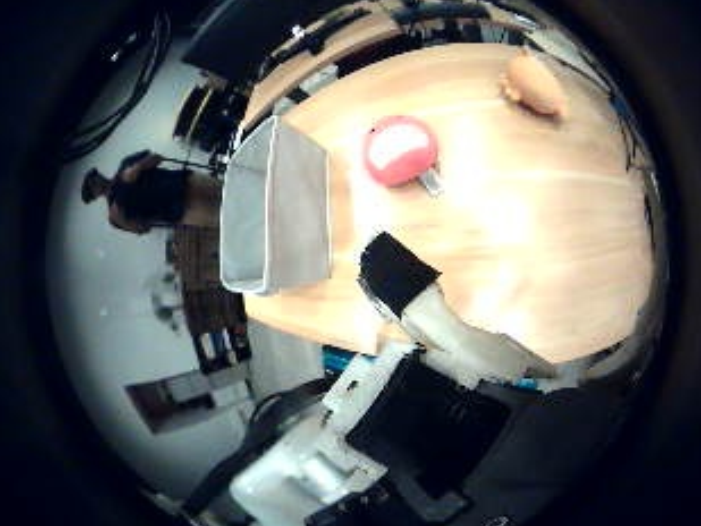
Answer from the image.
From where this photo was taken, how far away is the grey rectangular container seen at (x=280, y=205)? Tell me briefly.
Around 0.263 metres.
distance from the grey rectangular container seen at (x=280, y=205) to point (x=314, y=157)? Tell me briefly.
It's about 0.159 metres.
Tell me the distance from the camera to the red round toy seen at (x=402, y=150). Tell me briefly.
Roughly 0.202 metres from the viewpoint.
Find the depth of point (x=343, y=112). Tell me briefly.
Around 0.345 metres.
